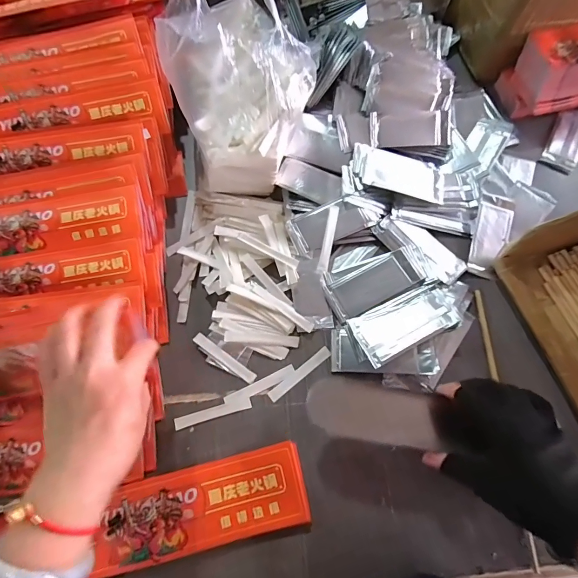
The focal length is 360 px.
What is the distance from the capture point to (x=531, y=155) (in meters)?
0.544

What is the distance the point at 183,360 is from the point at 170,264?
135 mm

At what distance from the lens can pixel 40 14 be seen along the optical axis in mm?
477

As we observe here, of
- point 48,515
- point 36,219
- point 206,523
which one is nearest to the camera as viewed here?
point 48,515

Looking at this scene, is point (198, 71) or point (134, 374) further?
point (198, 71)

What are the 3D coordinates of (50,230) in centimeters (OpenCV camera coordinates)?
(-29.9, -7.4, 44.0)

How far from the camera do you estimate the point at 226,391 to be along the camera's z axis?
1.453 feet

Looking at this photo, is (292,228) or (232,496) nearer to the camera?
(232,496)

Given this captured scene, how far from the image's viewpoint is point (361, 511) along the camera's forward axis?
1.328ft

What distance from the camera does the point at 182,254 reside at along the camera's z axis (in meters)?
0.491

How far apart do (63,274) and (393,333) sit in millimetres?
411

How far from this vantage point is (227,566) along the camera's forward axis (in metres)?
0.384

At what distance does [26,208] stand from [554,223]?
0.642 m

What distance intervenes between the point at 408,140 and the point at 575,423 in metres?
0.415

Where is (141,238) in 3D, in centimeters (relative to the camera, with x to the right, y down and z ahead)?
(-18.6, -6.4, 44.6)

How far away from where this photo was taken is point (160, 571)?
379 mm

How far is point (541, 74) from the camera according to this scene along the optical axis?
0.511m

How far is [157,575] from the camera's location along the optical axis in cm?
37.8

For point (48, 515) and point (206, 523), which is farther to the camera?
point (206, 523)

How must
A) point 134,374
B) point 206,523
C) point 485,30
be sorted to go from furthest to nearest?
point 485,30
point 206,523
point 134,374

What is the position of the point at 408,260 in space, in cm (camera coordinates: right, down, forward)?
(15.5, -3.7, 46.8)

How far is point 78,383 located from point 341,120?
0.454 m

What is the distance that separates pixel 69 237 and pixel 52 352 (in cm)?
21.5
